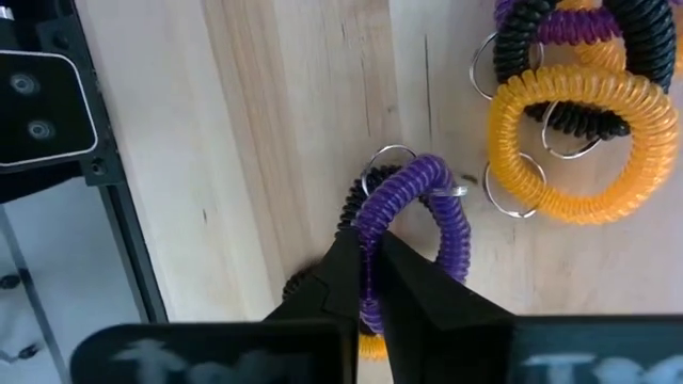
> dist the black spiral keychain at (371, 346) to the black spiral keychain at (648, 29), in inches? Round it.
5 inches.
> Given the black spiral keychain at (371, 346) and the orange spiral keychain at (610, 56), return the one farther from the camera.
The black spiral keychain.
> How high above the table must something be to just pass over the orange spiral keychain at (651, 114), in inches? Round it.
1 inch.
